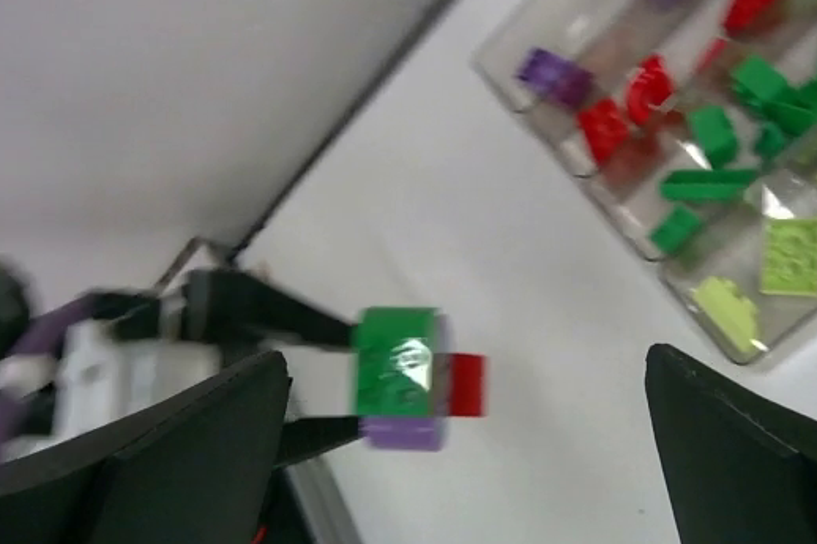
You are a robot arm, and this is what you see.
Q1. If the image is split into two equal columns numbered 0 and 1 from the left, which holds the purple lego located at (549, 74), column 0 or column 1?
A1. column 1

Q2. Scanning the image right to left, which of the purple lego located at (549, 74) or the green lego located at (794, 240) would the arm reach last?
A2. the purple lego

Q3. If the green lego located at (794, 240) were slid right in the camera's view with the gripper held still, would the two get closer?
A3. no

